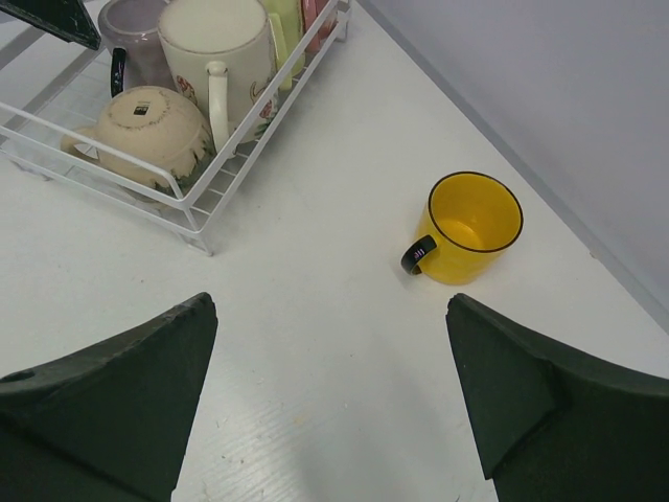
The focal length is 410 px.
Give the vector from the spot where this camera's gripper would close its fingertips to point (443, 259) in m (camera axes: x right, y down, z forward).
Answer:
(0.103, -0.012, 0.235)

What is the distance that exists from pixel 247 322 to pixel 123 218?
18.8 centimetres

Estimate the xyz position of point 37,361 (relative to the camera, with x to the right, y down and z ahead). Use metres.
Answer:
(-0.277, 0.099, 0.373)

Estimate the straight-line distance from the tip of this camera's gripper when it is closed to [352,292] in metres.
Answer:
0.273

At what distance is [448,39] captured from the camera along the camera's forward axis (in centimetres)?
55.5

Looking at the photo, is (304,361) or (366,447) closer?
(366,447)

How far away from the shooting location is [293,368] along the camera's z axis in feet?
1.255

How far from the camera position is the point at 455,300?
5.66 inches

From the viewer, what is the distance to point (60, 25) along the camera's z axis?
0.329 m

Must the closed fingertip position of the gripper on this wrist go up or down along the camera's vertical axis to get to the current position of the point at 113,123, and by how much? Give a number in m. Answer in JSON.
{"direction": "up", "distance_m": 0.125}

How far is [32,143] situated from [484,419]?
0.428 meters

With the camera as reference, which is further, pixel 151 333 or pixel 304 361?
pixel 304 361

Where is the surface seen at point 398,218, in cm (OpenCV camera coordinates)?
(7.1, -4.1, 46.5)

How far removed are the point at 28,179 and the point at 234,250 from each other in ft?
0.855

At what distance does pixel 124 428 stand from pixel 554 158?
0.529 metres

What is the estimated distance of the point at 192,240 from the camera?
17.14 inches

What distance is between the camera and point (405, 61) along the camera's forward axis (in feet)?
1.931

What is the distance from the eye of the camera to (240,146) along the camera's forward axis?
1.487 ft

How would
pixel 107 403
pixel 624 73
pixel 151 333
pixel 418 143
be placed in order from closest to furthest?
pixel 107 403 → pixel 151 333 → pixel 624 73 → pixel 418 143

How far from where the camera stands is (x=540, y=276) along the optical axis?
441 mm

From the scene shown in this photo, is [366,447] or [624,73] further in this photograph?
[624,73]

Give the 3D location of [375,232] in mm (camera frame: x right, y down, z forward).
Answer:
(44, -24, 455)

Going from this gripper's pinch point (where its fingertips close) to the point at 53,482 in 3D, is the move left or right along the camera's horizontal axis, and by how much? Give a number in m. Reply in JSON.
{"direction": "left", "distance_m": 0.046}

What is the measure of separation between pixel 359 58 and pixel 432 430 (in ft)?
1.635

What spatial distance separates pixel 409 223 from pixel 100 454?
41.4 centimetres

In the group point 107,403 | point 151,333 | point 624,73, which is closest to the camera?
point 107,403

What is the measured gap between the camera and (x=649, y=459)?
5.8 centimetres
